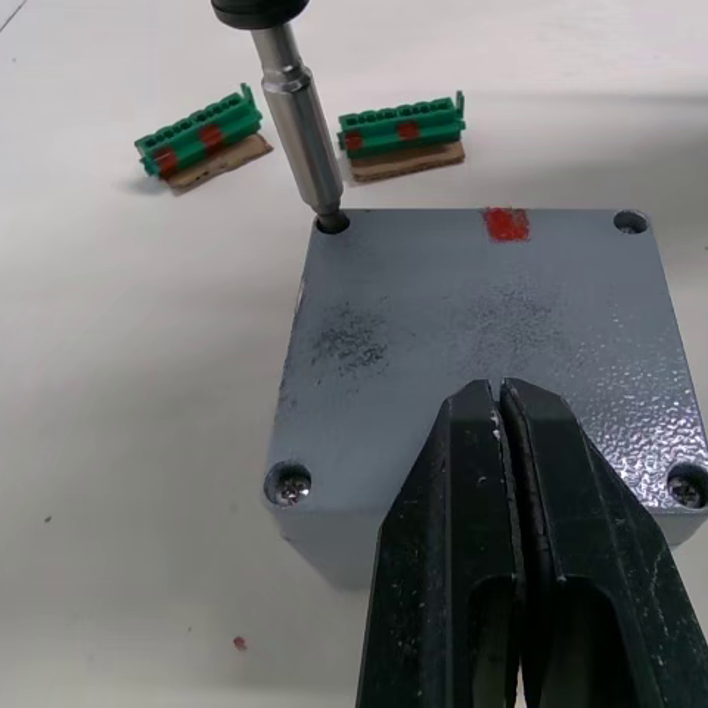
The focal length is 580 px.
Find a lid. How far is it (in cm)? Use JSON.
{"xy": [487, 363], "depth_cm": 10.7}
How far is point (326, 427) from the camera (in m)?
0.099
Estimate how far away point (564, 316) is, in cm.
11.3
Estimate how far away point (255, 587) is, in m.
0.128
